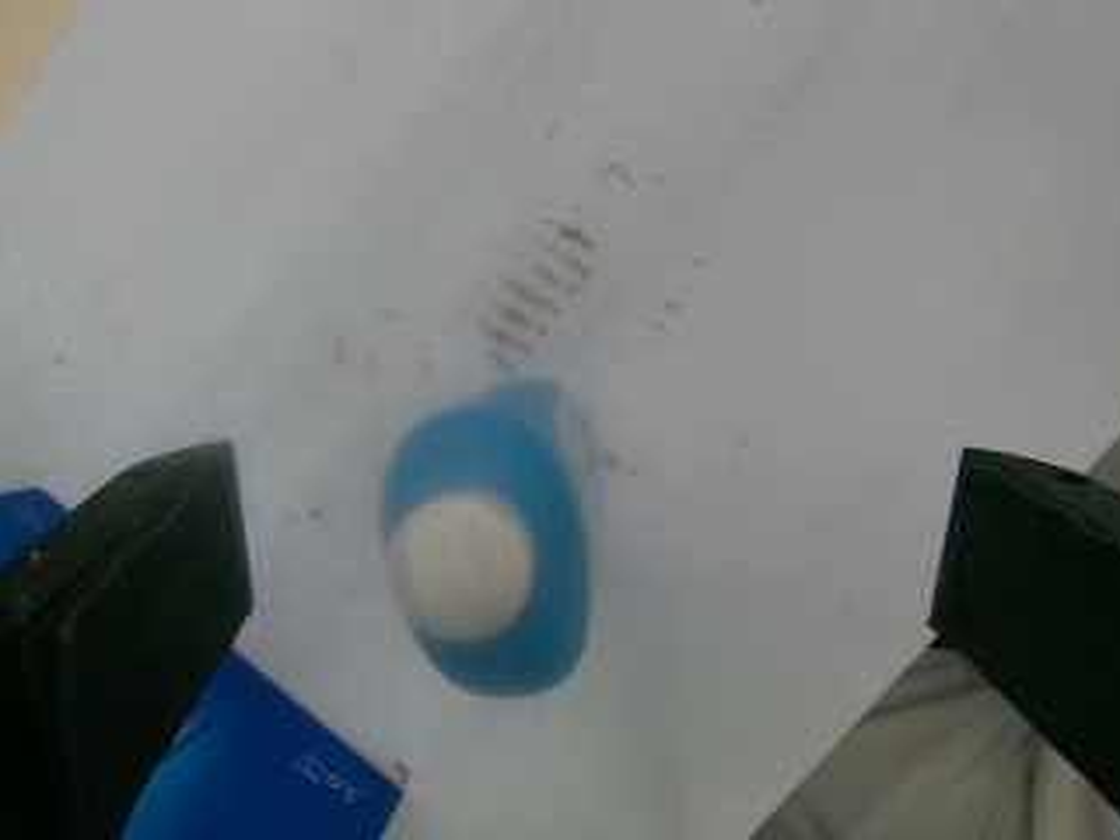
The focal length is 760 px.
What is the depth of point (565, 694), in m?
0.363
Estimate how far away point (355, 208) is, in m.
0.357
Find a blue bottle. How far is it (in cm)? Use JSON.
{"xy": [488, 502], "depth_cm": 17.3}
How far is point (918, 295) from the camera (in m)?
0.327
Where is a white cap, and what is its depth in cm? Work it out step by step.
Position in the image: (463, 554)
Edges: (390, 567), (533, 567)
Apparent span = 533 - 390 = 143 px
Actual span ≈ 3.2 cm
Distance from the camera = focal length * actual span / apparent span = 760 * 3.2 / 143 = 17.0 cm
